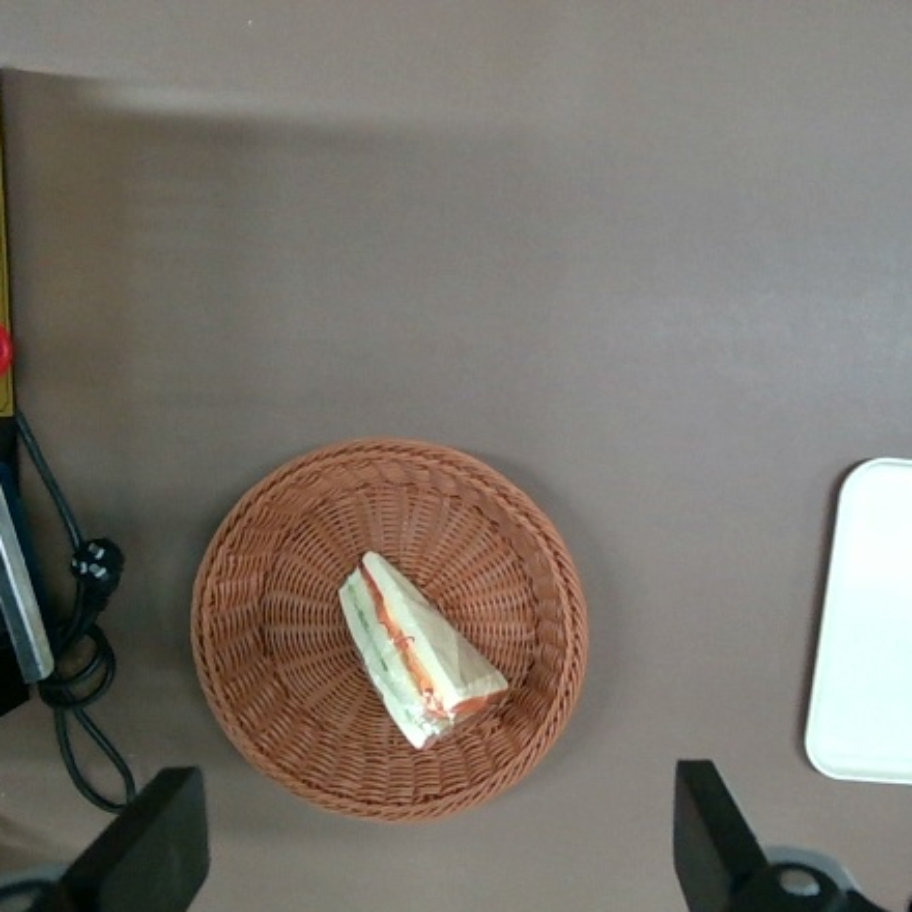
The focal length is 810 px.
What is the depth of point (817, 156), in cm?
59.4
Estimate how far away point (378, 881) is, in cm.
67.9
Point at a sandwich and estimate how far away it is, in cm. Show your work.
Location: (417, 649)
Edges: (373, 683), (440, 616)
Size in pixels = √((440 − 373)² + (683 − 616)²) = 95 px
True size ≈ 6.8 cm
Depth = focal length × true size ÷ size in pixels = 810 × 6.8 ÷ 95 = 58.0 cm
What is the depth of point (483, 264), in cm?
60.6
